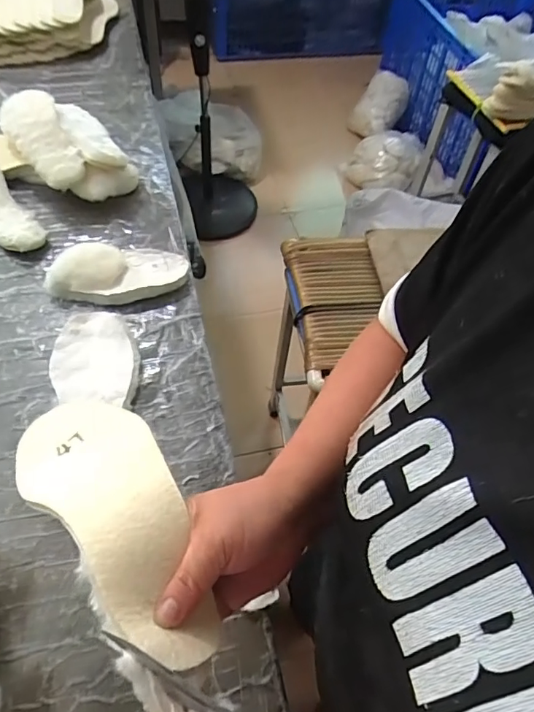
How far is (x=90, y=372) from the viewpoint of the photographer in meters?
0.622

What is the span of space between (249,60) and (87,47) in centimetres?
165.1

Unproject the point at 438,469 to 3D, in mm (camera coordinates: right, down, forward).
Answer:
(83, 55, 248)

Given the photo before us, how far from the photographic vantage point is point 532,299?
0.233 metres

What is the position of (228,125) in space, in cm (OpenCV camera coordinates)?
(-15.1, -90.7, 203.3)

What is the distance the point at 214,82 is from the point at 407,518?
2.577 meters

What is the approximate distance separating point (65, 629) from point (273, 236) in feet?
5.463

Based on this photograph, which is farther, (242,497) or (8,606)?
(8,606)

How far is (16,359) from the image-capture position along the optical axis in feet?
2.146

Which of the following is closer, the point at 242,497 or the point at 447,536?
the point at 447,536

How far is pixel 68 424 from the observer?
0.411 m

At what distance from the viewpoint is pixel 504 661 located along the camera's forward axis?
203mm

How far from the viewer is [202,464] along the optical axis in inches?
22.77

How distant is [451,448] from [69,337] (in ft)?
1.760

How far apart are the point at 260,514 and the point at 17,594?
0.320 meters

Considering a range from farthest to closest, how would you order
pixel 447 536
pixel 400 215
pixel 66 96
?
pixel 400 215, pixel 66 96, pixel 447 536

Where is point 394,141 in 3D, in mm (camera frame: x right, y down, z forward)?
(501, -843, 2026)

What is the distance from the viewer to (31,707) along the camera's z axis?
1.452ft

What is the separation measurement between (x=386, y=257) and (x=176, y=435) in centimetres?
66.0

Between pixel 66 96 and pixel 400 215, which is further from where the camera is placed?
pixel 400 215

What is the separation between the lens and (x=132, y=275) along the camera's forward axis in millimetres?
722

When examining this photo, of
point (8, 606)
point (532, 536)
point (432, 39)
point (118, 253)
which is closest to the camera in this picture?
point (532, 536)

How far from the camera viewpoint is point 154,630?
0.931 ft
